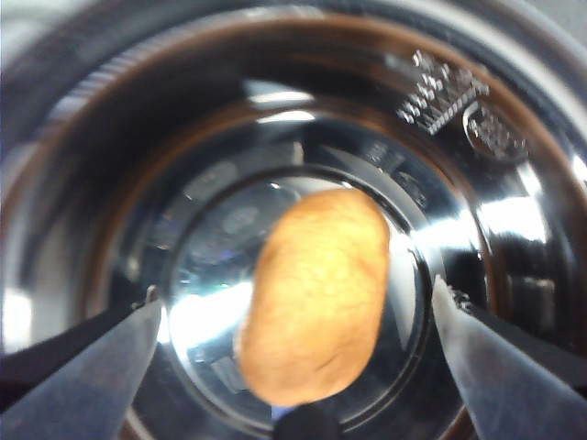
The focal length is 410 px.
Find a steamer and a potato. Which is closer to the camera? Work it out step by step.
Steamer: pixel (477, 212), depth ~ 17.8 cm
Potato: pixel (316, 293), depth ~ 14.1 cm
Comparison: 14.1 < 17.8
Closer: potato
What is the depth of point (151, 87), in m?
0.146
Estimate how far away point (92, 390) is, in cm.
9.5
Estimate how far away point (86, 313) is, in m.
0.176
